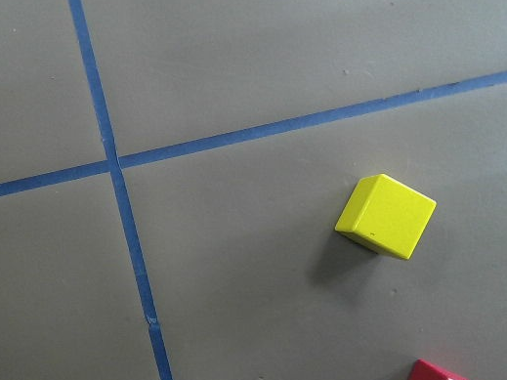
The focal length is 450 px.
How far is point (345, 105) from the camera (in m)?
0.384
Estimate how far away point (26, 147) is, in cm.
36.5
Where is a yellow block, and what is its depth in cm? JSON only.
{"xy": [385, 217], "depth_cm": 33.9}
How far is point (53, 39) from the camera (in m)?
0.365
